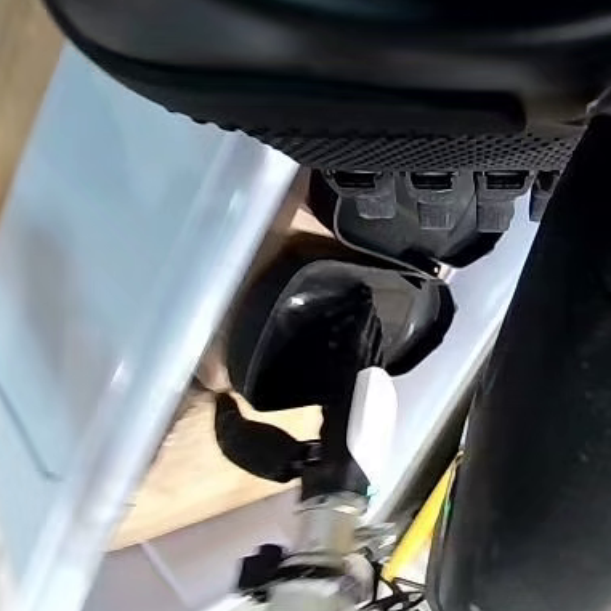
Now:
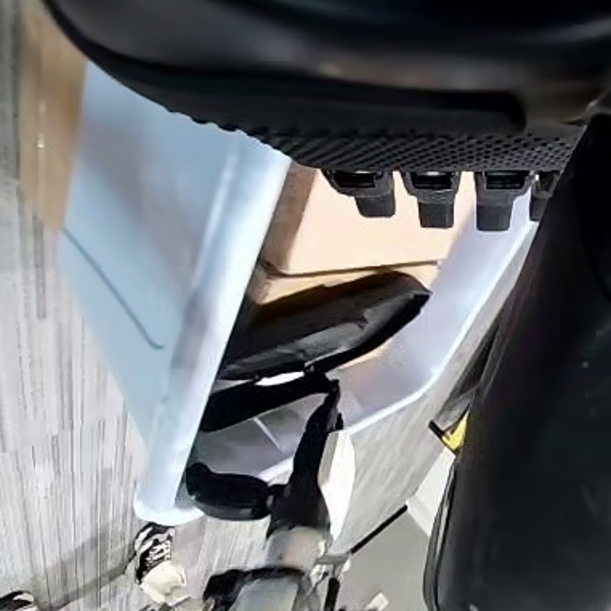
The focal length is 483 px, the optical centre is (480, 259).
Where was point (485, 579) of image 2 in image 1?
on the gripper
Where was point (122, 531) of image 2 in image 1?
out of view
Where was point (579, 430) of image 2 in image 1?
on the gripper
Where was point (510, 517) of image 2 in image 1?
on the gripper
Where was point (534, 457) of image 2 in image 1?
on the gripper
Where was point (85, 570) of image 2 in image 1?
out of view
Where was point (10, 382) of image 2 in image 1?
out of view
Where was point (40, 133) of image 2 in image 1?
out of view
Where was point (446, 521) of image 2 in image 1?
on the gripper
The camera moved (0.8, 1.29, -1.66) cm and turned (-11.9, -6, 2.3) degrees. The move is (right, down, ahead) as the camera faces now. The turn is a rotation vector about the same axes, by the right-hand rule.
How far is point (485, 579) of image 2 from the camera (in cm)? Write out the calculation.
In image 1: it moves with the camera, so can't triangulate
Estimated depth: about 7.8 cm
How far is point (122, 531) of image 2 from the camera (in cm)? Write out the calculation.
In image 1: out of view, so can't triangulate
Estimated depth: about 110.5 cm
